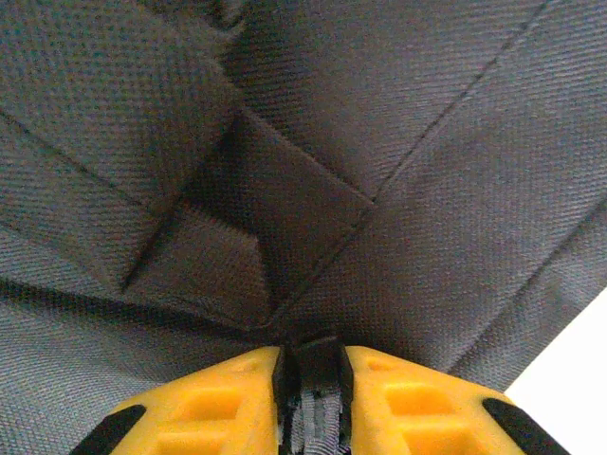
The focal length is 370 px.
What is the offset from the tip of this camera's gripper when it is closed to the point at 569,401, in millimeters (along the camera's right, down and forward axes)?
(91, 27, 35)

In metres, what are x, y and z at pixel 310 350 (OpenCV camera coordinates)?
(0.001, 0.028, 0.084)

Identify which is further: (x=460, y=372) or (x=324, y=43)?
(x=460, y=372)

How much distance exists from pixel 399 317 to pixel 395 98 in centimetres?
4.8

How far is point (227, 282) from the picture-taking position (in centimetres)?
7.4

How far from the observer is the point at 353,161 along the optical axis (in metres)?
0.075

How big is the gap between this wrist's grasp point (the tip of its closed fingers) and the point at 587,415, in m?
0.110

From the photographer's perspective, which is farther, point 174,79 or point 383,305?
point 383,305

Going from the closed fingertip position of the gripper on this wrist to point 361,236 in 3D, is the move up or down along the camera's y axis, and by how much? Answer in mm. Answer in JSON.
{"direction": "up", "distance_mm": 33}

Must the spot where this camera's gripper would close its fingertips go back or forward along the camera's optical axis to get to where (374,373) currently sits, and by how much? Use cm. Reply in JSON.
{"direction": "back", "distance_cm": 2.0}

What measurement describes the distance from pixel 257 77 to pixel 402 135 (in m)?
0.031

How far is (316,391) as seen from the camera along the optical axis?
86 mm

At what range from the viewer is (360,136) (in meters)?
0.075

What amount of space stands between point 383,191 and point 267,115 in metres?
0.029

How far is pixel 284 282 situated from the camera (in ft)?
0.270

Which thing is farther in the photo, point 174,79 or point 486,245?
point 486,245

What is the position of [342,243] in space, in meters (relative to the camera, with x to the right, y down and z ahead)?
(0.008, 0.003, 0.080)

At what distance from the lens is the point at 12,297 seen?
0.259ft

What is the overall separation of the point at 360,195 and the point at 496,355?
0.052 metres

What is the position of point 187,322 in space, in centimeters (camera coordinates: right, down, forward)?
(-2.8, 2.2, 8.6)

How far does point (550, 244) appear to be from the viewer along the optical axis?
0.270ft

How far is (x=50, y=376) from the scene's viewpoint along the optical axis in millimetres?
86

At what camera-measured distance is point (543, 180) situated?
0.080 meters

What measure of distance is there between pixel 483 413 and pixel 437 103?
5.8 cm

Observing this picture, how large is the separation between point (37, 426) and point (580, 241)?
137 mm
